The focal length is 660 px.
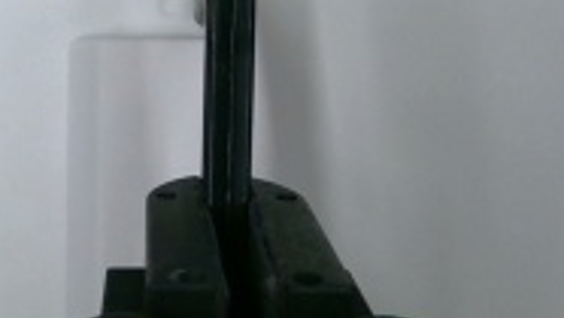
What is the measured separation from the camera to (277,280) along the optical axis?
78 millimetres

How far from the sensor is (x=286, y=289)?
0.076 metres

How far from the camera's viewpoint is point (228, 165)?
9.6cm

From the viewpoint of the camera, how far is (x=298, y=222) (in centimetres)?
9.4

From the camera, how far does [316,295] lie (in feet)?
0.250

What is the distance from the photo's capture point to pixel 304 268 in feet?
0.266

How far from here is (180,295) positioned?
0.075 m

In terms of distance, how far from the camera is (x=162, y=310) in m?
0.075
